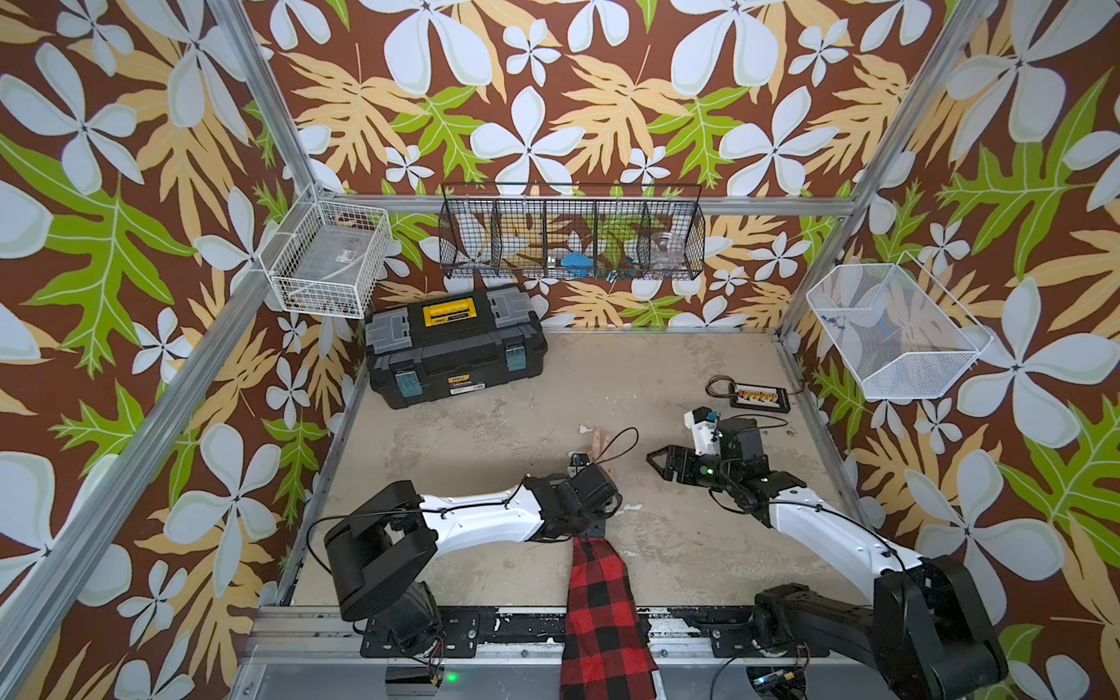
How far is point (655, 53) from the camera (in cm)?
74.4
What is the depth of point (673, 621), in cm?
77.6
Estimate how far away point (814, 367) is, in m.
1.129
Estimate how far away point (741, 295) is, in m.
1.168
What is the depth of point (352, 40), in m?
0.733
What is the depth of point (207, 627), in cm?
66.1
